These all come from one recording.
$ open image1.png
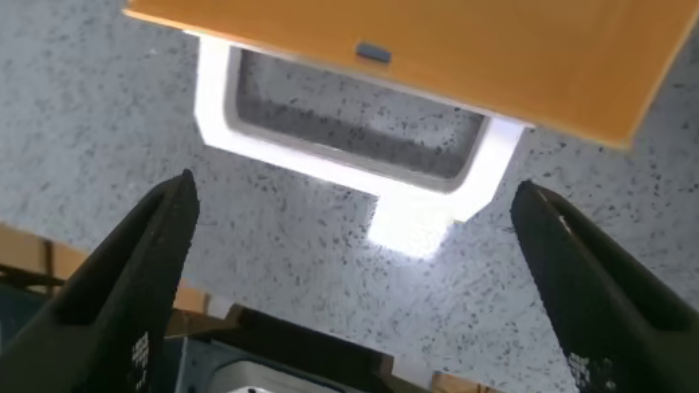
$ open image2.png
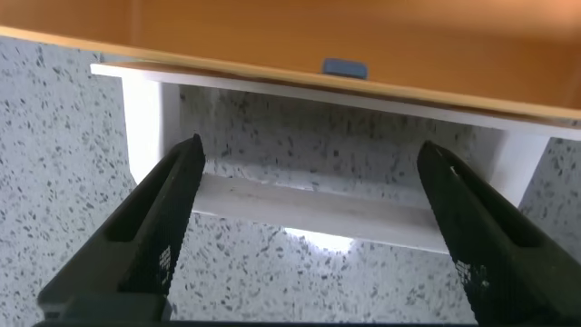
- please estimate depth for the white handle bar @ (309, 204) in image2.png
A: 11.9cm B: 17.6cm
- A: 11.9cm
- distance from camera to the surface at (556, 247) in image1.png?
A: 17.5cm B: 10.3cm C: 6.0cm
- B: 10.3cm
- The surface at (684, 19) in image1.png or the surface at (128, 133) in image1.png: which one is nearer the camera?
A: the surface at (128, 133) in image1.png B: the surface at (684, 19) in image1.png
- B: the surface at (684, 19) in image1.png
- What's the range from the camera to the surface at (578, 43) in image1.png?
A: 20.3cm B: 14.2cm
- A: 20.3cm
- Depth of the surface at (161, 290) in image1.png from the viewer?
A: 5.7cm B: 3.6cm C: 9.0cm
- C: 9.0cm
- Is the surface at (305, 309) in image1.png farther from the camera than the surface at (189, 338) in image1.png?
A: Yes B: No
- B: No
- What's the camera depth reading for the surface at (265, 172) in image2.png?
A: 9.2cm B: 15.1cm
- B: 15.1cm
